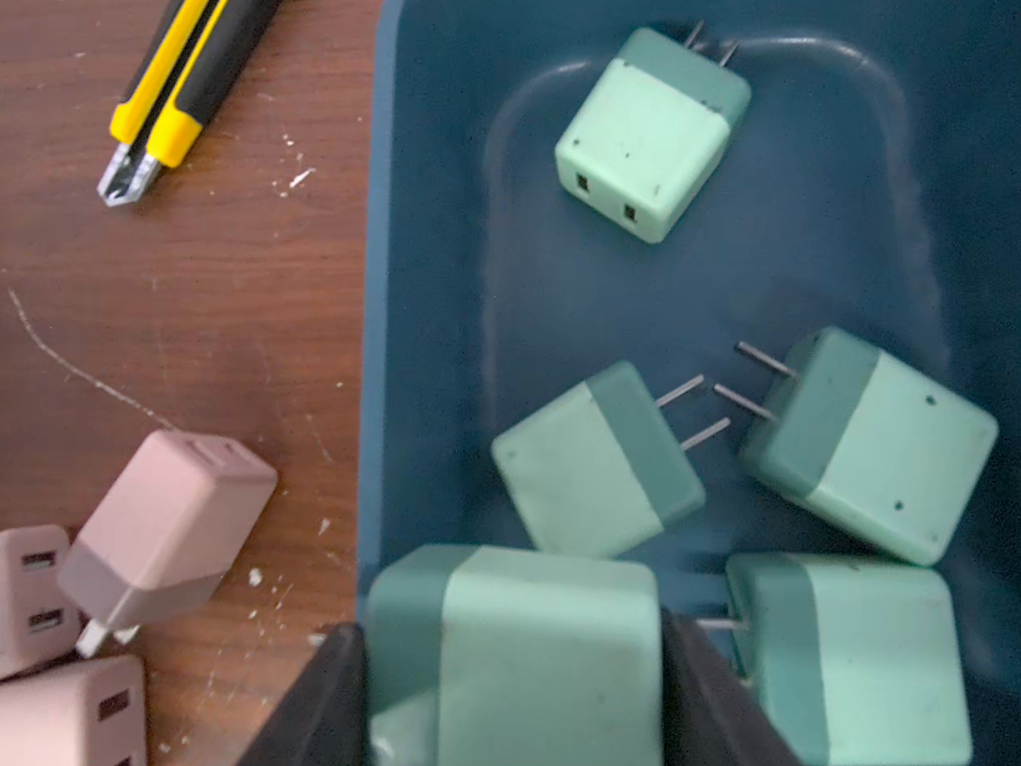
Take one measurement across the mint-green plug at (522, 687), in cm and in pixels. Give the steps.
Actual span ≈ 4.6 cm
Edges: (366, 687), (664, 687)
Span in the image = 664 - 366 = 298 px
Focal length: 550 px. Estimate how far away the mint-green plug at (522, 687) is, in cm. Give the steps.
Distance from the camera = focal length * actual span / span in the image = 550 * 4.6 / 298 = 8.5 cm
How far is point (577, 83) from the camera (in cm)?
18.9
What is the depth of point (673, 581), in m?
0.164
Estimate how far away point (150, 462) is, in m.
0.157
